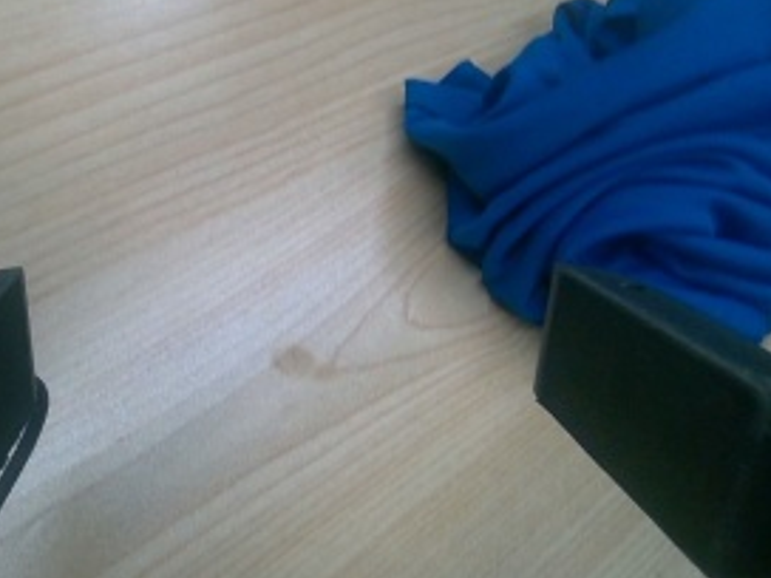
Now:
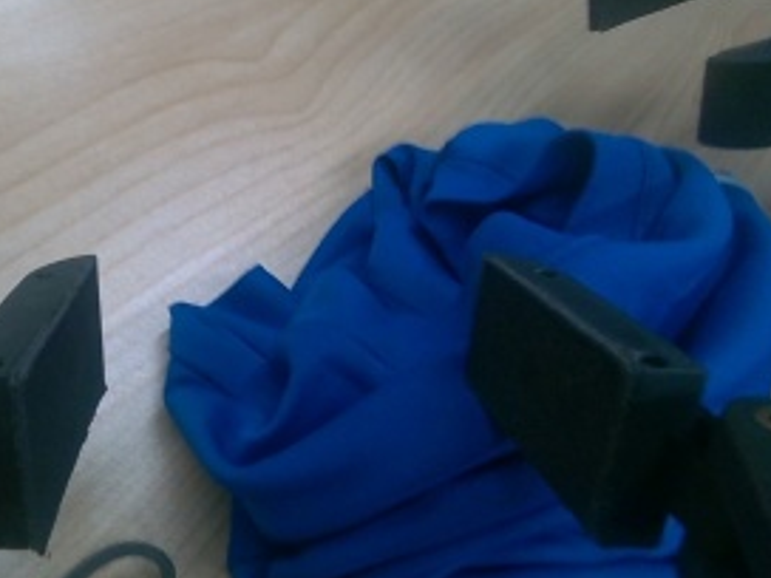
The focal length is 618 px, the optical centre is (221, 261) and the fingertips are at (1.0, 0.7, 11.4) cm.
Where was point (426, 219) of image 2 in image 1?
[600, 35]
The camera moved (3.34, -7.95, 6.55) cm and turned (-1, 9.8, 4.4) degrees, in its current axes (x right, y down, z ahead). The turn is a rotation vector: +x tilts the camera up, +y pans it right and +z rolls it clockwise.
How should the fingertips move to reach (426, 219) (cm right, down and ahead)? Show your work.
Match in image 1: (600, 35)
Lens distortion: small
Corrected for the turn = (600, 35) rotated by (1, -9.8, -4.4) degrees = (452, 19)
Disparity in y = 19 - 219 = -200 px
Pixels from centre = 19 - 261 = -242 px
Depth = (focal length * move down - pixels from centre * move ahead) / disparity = (618 * (-7.95) - (-242) * 6.55) / (-200) = (-4913.1 - (-1585.1)) / (-200) = -3328 / (-200) = 16.6 cm
Right of the camera = (x - centre x) * depth / focal length = (426 - 221) * 16.6 / 618 = 5.5 cm
Down from the camera = (y - centre y) * depth / focal length = (219 - 261) * 16.6 / 618 = -1.1 cm
Offset = (right, down, depth) - fingertips = (5.5, -1.1, 16.6) - (1.0, 0.7, 11.4) = (4.5, -1.8, 5.2) cm
Between the fingers? no
